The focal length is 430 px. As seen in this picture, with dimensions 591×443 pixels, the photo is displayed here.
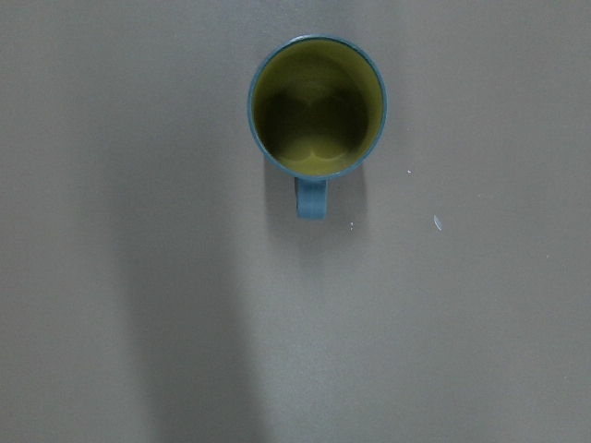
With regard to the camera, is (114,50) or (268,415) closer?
(114,50)

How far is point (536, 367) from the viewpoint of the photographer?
0.36 meters

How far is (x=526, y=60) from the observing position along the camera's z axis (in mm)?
345

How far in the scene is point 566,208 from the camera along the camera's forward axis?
353mm

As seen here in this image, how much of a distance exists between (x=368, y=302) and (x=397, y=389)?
0.08m

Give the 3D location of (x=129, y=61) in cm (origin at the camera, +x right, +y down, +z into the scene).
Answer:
(-13.3, -12.7, 34.1)

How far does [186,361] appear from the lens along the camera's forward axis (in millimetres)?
358

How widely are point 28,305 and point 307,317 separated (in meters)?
0.23

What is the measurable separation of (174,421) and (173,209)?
0.588 ft

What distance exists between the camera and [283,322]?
0.36m

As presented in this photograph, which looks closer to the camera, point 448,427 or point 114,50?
point 114,50

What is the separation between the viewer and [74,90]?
342 millimetres

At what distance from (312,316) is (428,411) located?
130mm

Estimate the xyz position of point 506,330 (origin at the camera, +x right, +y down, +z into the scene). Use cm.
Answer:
(17.7, 9.4, 36.0)

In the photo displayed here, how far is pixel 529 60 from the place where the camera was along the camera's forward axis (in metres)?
0.34

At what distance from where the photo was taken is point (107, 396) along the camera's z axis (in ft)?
1.18

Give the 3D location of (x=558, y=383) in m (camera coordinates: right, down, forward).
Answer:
(0.224, 0.140, 0.363)

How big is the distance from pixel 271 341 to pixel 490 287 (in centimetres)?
18.9

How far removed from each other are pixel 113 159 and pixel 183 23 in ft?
0.40

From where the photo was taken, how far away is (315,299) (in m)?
0.36
